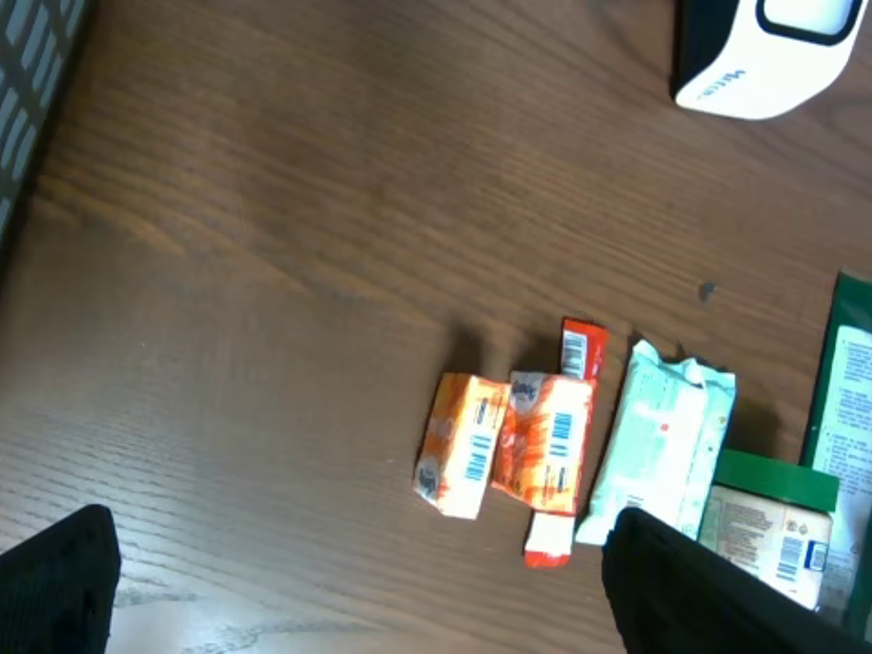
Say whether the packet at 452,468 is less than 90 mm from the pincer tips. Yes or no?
No
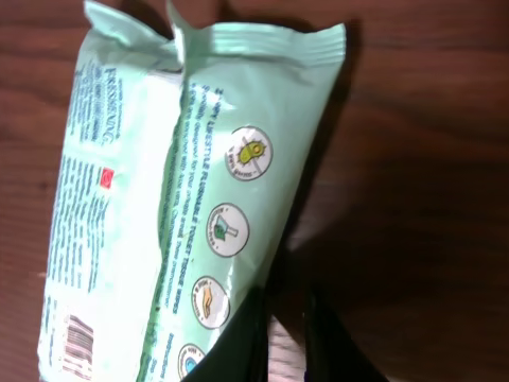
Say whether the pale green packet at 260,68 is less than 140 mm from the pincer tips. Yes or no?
Yes
